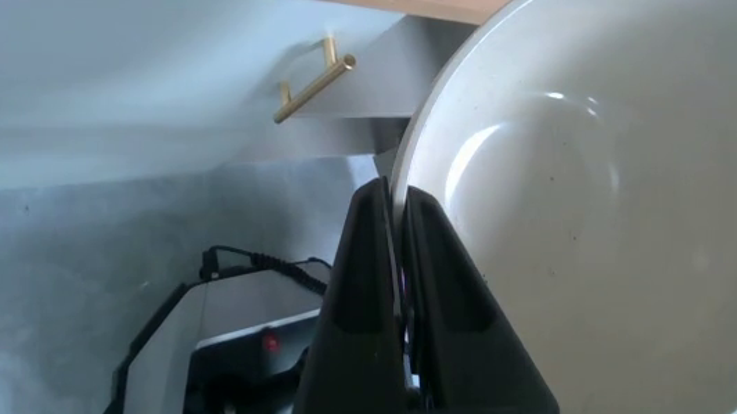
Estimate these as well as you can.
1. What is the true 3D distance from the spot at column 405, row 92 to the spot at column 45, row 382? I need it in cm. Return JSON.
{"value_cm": 77.0}
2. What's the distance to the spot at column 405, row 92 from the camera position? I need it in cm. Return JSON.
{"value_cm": 70.0}
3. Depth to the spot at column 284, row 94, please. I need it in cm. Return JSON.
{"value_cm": 41.3}
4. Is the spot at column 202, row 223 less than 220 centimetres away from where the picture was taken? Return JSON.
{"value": true}
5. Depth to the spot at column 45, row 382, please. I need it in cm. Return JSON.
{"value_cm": 74.0}
